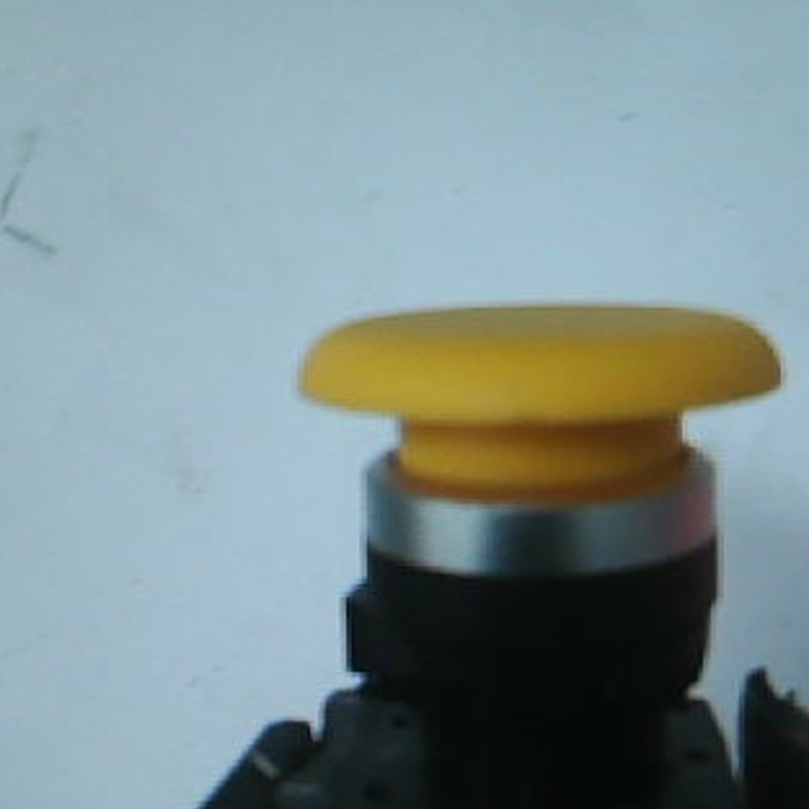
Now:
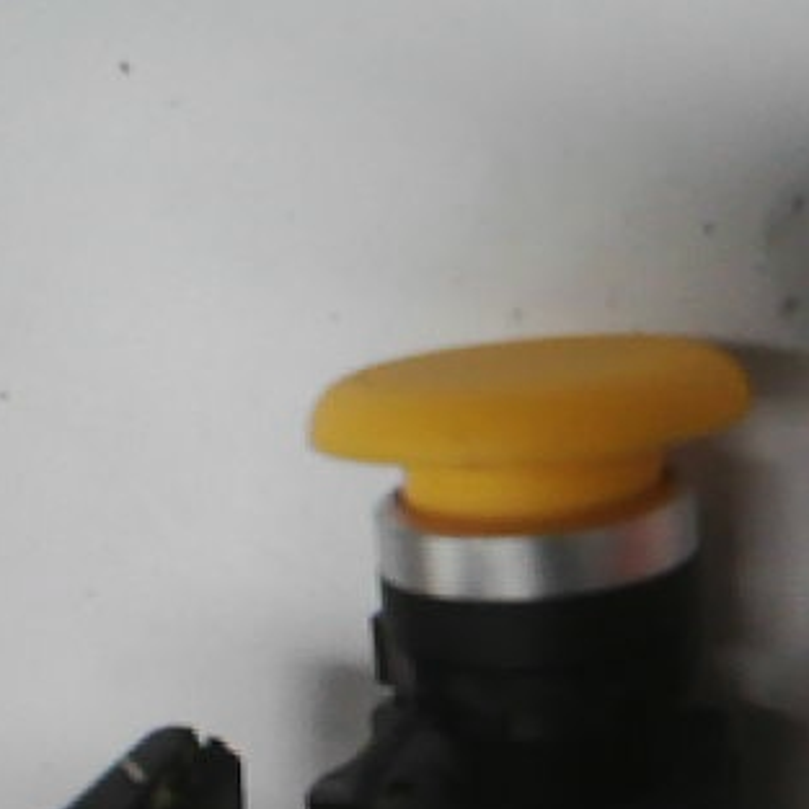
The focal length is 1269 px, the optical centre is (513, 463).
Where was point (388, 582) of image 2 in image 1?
moved
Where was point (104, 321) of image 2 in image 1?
[418, 279]
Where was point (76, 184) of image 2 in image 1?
[427, 220]
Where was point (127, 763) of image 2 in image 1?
on the gripper
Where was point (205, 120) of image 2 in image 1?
[493, 212]
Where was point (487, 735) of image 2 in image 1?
moved
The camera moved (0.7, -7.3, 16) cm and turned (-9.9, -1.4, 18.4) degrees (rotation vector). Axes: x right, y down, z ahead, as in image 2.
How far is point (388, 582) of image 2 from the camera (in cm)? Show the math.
Same point in image 1: it moved, so can't triangulate
Depth ≈ 11.0 cm
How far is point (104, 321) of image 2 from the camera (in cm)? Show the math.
Same point in image 1: (418, 279)
Lens distortion: small
With the camera's turn undone = (418, 279) rotated by (9.9, 1.4, -18.4) degrees = (355, 88)
Disparity in x = 355 - 104 = 251 px
Pixels from centre = 355 - 513 = -158 px
Depth = (focal length × move right - pixels from centre × move ahead) / disparity = (1269 × 0.7 - (-158) × 16) / 251 = (888.3 - (-2528)) / 251 = 3416.3 / 251 = 13.6 cm
